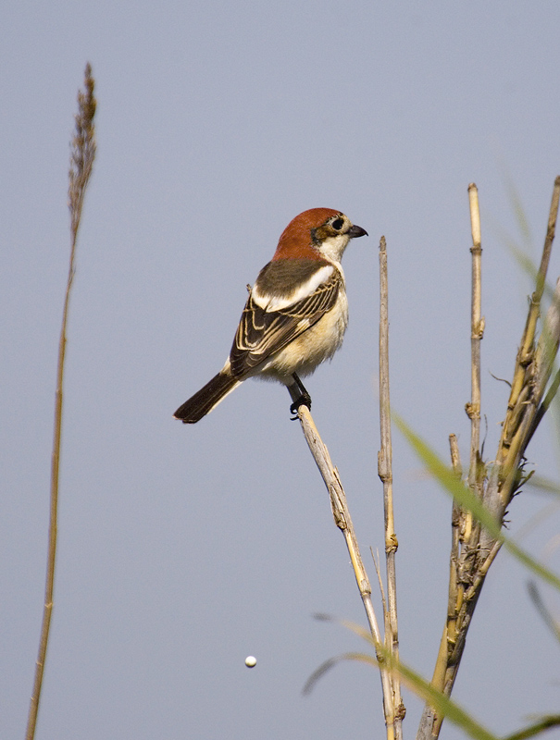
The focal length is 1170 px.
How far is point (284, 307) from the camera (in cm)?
76.6
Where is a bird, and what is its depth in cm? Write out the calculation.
Position in the image: (288, 314)
Edge pixels: (193, 423), (345, 215)
Apparent span = √((345 - 193)² + (423 - 215)²) = 258 px
Physical span ≈ 17.0 cm
Depth = focal length × physical span / apparent span = 1170 × 17.0 / 258 = 77.1 cm
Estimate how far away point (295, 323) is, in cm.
75.8
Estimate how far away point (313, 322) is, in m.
0.77
